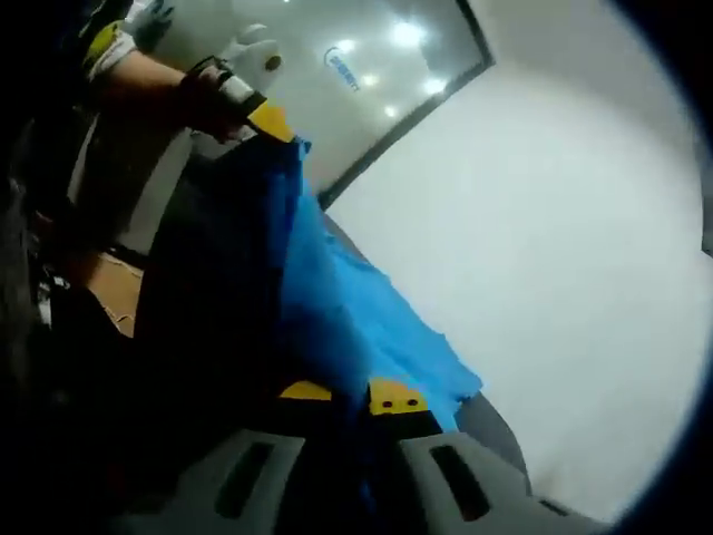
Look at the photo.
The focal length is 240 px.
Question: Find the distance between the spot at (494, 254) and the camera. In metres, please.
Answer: 0.651 m

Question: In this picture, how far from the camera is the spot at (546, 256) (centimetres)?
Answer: 54.5 cm

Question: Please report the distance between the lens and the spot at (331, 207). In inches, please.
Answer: 45.1 in

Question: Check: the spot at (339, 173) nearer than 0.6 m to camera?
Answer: no

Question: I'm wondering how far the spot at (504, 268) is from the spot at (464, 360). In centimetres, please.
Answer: 30.4 cm

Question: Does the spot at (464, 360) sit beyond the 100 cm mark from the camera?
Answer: no

